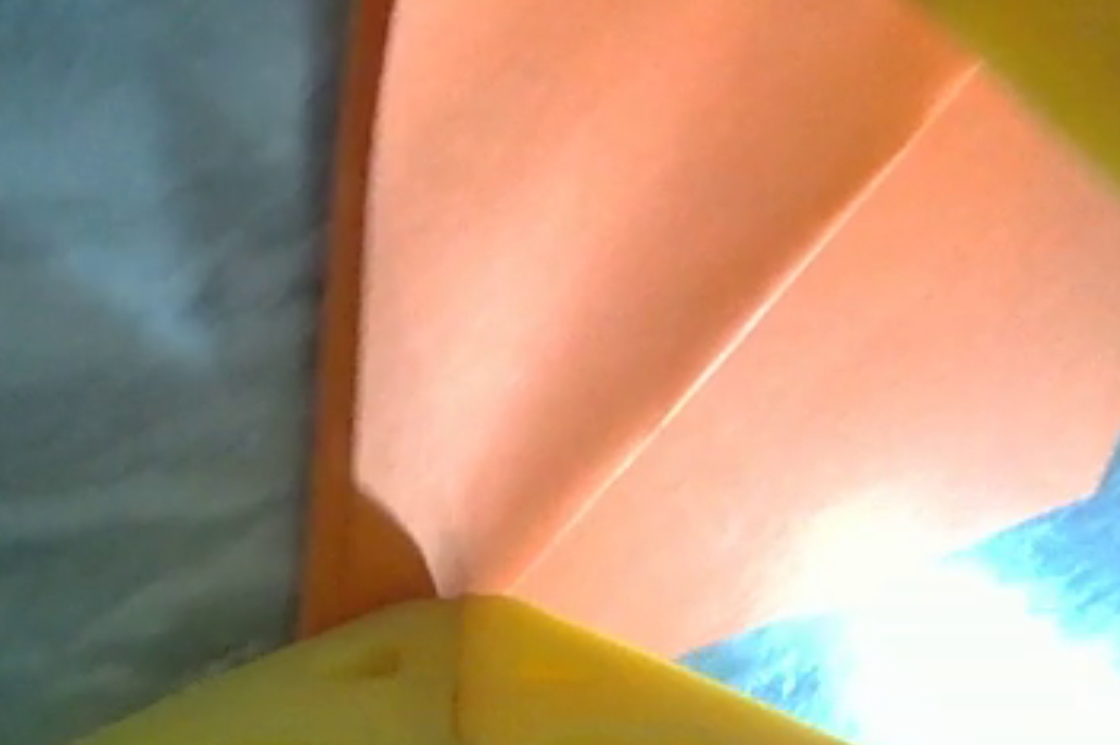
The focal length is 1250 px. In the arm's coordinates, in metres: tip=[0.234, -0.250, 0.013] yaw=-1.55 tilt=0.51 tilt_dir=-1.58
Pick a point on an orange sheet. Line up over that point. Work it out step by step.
Orange sheet: at (727, 310)
Spot straight below the gripper: (436, 657)
Gap right in the picture ≈ 0.024 m
Gap up in the picture ≈ 0.026 m
Picture right, in the arm's axes = (cos(yaw), sin(yaw)) = (cos(-1.55), sin(-1.55)) = (0.021, -1.000)
Picture up, in the arm's axes = (-sin(yaw), cos(yaw)) = (1.000, 0.021)
Move = gap right · picture right + gap up · picture up = 0.024 · (0.021, -1.000) + 0.026 · (1.000, 0.021) = (0.027, -0.023) m
New position = tip + move = (0.234, -0.250) + (0.027, -0.023) = (0.261, -0.273) m
Distance to move = √(0.027² + (-0.023)²) = 0.035 m
Lined up before the move (within 0.02 m)? 0.035 ≥ 0.02, so no
